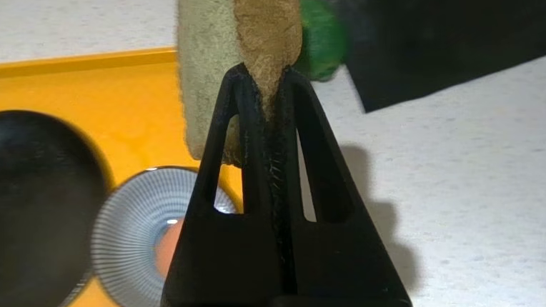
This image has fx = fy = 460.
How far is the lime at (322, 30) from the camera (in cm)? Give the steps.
Actual size ≈ 7.7 cm
Edges: (319, 80), (324, 1)
Apparent size = √((324 − 319)² + (80 − 1)²) = 79 px
Distance from the camera = focal length × actual size ÷ apparent size = 460 × 7.7 ÷ 79 = 44.8 cm
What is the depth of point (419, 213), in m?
0.42
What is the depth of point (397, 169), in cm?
43.5
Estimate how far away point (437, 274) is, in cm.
39.8
